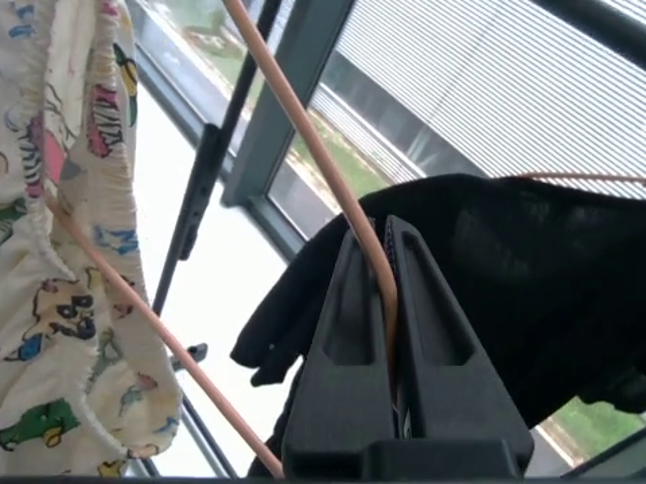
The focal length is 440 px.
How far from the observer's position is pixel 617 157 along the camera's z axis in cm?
94.3

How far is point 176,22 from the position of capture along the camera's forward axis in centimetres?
195.8

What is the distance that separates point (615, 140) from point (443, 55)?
0.492 meters

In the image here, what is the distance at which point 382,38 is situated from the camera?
4.250 ft

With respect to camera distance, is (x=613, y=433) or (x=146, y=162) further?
(x=146, y=162)

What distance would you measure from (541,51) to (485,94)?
0.160 meters

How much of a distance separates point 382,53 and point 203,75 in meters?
0.915

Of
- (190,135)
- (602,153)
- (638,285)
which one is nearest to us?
(638,285)

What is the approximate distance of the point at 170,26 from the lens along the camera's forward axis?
1.994 meters

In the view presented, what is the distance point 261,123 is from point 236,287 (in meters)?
0.563

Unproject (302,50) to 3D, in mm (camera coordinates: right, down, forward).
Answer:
(-63, -593, 1346)

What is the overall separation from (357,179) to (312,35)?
46.2cm

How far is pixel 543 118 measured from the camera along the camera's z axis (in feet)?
3.380

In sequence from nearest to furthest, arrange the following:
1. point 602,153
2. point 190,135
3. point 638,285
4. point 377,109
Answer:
point 638,285
point 602,153
point 377,109
point 190,135

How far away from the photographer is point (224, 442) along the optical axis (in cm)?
107.9

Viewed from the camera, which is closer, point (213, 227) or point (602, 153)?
point (602, 153)

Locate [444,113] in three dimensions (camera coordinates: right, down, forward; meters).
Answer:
(0.340, -0.358, 1.197)

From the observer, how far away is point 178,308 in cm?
131.3

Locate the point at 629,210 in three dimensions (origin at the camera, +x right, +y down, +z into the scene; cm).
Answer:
(31.1, -3.2, 42.5)

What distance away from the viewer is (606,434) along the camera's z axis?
105.9 cm

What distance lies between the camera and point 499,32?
1.075m

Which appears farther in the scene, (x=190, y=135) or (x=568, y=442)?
(x=190, y=135)

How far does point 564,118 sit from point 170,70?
1735 millimetres
